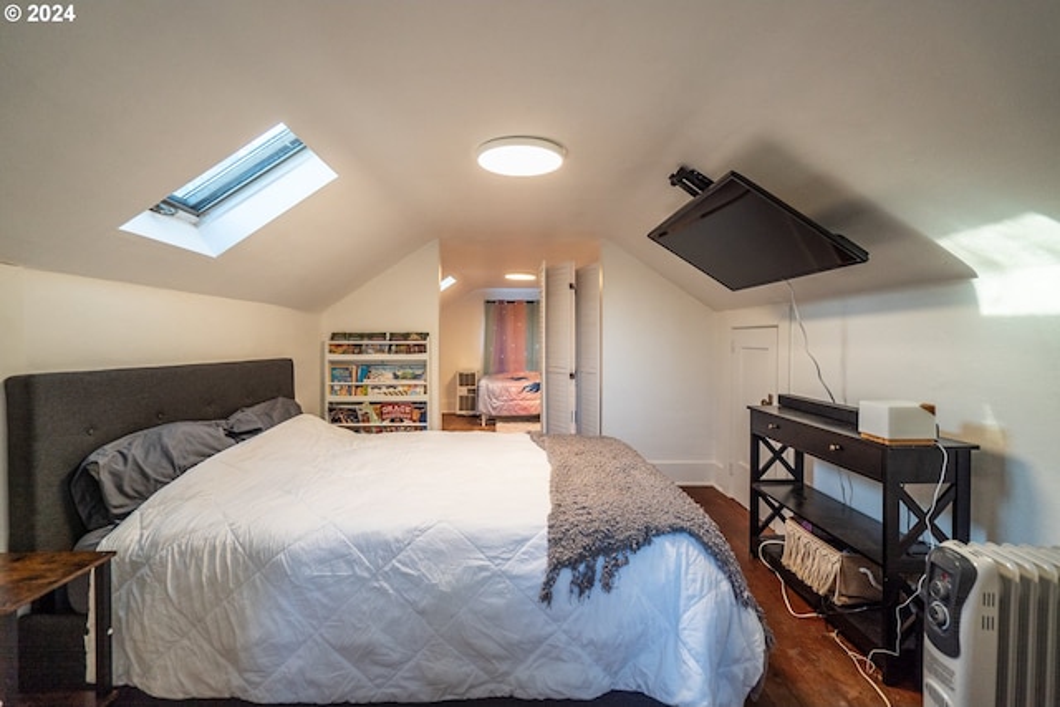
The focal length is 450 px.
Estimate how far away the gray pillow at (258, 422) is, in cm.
233.0
